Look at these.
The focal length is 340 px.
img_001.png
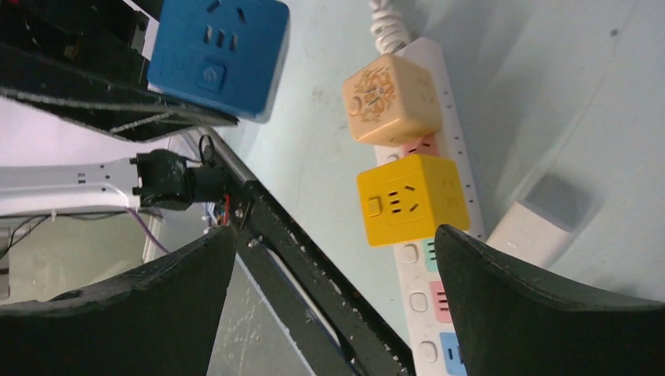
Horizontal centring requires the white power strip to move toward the left.
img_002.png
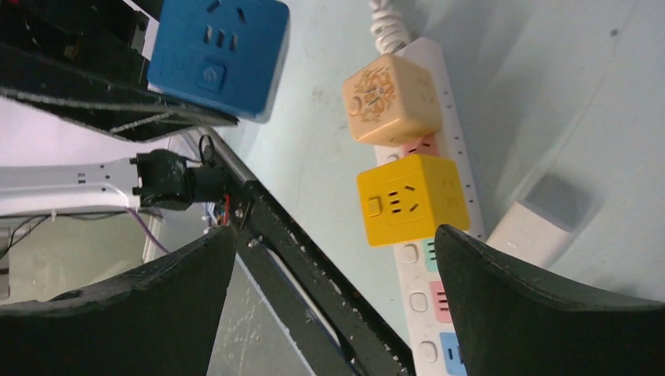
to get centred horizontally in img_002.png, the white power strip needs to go left.
